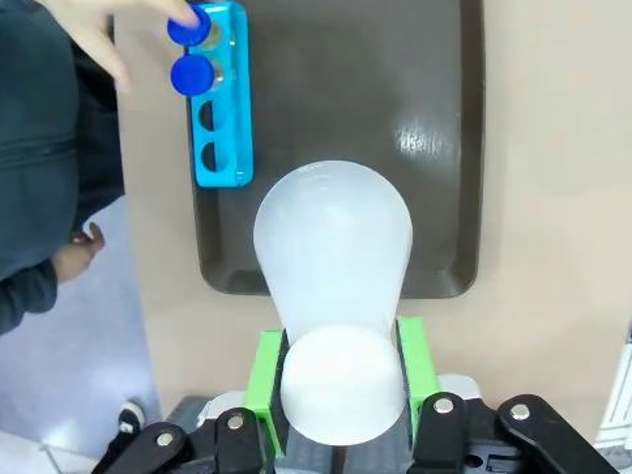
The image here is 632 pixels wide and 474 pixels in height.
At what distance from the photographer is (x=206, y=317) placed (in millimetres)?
545

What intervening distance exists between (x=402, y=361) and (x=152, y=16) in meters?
0.46

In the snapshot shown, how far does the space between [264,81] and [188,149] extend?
107mm

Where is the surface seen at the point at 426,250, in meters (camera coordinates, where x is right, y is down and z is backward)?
(0.115, 0.014, -0.487)

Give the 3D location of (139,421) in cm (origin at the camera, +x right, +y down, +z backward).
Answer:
(-70.6, 74.7, -172.2)

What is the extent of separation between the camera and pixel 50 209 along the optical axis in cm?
51.4

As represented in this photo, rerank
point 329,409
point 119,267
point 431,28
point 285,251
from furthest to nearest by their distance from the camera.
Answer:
point 119,267 > point 431,28 > point 285,251 > point 329,409

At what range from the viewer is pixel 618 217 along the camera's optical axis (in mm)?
454

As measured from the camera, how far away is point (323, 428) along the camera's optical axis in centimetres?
13.1

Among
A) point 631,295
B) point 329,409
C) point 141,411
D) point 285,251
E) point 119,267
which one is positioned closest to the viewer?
point 329,409

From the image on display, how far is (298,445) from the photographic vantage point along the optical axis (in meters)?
0.48

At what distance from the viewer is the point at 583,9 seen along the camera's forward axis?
397 mm

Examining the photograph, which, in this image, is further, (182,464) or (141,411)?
(141,411)

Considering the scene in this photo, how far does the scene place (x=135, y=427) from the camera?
1.73 metres

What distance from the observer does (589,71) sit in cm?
41.6

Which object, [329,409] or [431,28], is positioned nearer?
[329,409]

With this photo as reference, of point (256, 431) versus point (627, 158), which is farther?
point (627, 158)

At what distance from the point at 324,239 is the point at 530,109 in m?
0.35

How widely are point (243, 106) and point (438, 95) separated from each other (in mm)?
191

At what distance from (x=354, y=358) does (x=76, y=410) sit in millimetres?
2134

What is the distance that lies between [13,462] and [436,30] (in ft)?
9.29

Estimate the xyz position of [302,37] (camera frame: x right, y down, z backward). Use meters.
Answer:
(-0.013, -0.196, -0.438)

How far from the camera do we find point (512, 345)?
1.678 ft
